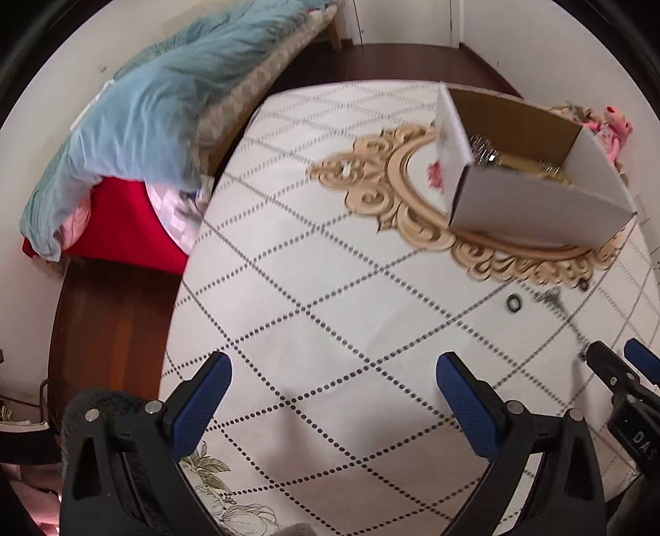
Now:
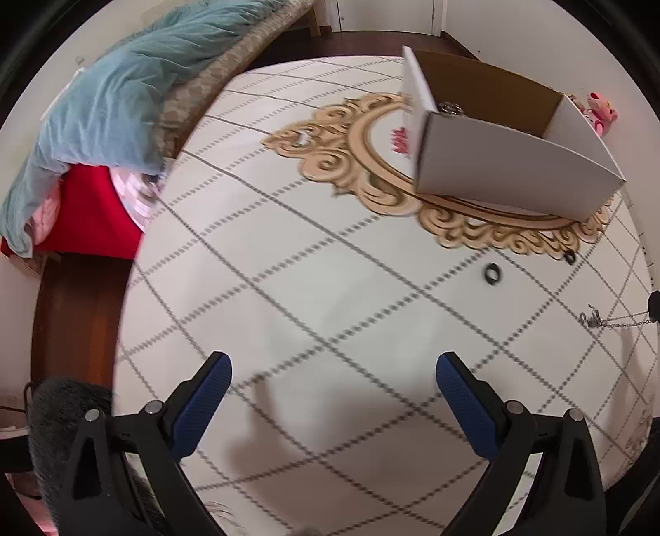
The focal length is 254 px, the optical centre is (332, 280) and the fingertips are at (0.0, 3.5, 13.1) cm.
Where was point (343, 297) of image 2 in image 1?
[388, 324]
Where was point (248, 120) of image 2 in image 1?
[290, 146]
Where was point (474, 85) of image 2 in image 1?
[501, 120]
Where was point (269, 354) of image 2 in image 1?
[319, 372]
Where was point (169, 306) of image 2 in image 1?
[221, 326]
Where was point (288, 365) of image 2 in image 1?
[338, 382]
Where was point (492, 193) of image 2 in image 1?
[517, 228]
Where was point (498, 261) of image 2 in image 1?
[520, 291]
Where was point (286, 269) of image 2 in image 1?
[336, 296]
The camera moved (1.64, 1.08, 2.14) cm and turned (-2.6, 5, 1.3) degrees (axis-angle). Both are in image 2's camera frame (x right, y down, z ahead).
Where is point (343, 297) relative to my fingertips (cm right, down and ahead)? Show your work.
Match in image 1: (388, 324)
Lens distortion: small
Without the rotation = (388, 324) rotated by (2.6, -5, -1.3) degrees = (366, 311)
Shift in x = 366 - 343 = 23 px
Pixels from centre = 366 - 332 = 34 px
Depth = (focal length * move right - pixels from centre * move ahead) / shift = (254 * 1.64 - 34 * 2.14) / 23 = (416.56 - 72.76) / 23 = 343.8 / 23 = 14.9 cm
Right of the camera = (x - centre x) * depth / focal length = (343 - 332) * 14.9 / 254 = 0.6 cm
Down from the camera = (y - centre y) * depth / focal length = (297 - 280) * 14.9 / 254 = 1.0 cm
Offset = (right, down, depth) - fingertips = (0.6, 1.0, 14.9) - (0.0, 3.5, 13.1) = (0.6, -2.5, 1.8) cm
Would the fingertips close on that exact spot? no
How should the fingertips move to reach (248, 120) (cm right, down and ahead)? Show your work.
Match in image 1: (290, 146)
Lens distortion: too large to triangulate
Estimated depth ~ 22.5 cm
Right of the camera ~ -9.1 cm
Down from the camera ~ -17.5 cm
Offset = (right, down, depth) - fingertips = (-9.1, -17.5, 22.5) - (0.0, 3.5, 13.1) = (-9.1, -21.0, 9.4) cm
Would the fingertips close on that exact spot? no
